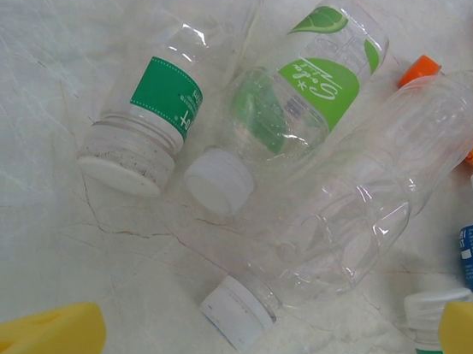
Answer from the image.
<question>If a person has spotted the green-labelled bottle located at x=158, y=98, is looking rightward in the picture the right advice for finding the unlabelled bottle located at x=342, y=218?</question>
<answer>Yes</answer>
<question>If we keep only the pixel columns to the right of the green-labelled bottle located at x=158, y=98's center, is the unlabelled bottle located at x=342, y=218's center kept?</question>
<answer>Yes</answer>
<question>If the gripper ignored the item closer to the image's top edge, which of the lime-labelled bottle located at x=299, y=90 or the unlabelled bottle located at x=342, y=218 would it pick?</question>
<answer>The unlabelled bottle</answer>
